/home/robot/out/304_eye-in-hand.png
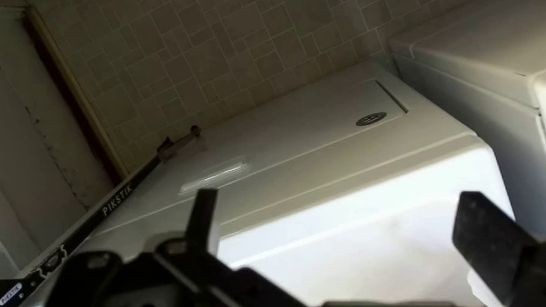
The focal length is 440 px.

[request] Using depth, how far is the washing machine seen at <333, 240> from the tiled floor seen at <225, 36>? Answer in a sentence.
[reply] As the crow flies, the washing machine seen at <333, 240> to the tiled floor seen at <225, 36> is 1038 mm.
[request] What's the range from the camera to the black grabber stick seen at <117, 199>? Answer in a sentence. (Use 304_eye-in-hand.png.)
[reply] The camera sees the black grabber stick seen at <117, 199> at a depth of 900 mm.
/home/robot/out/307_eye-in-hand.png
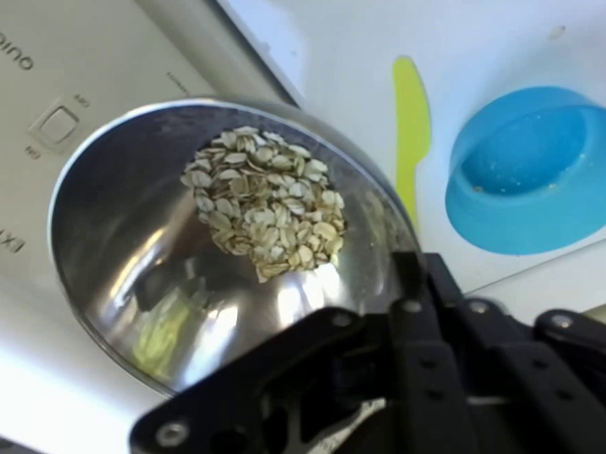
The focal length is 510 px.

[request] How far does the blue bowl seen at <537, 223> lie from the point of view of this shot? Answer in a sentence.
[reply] The z-distance from the camera to the blue bowl seen at <537, 223> is 357 mm.
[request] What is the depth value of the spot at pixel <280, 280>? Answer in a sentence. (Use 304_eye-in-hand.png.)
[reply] The distance from the camera to the spot at pixel <280, 280> is 520 mm.
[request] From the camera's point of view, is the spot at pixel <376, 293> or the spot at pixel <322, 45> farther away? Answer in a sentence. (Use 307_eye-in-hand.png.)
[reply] Between the spot at pixel <322, 45> and the spot at pixel <376, 293>, the object deeper in the scene is the spot at pixel <322, 45>.
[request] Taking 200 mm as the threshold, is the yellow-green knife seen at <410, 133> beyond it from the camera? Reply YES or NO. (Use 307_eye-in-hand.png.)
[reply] YES
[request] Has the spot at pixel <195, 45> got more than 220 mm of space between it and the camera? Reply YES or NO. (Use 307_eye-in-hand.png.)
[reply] YES
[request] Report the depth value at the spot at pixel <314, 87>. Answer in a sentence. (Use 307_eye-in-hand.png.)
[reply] Looking through the camera, the spot at pixel <314, 87> is about 319 mm away.
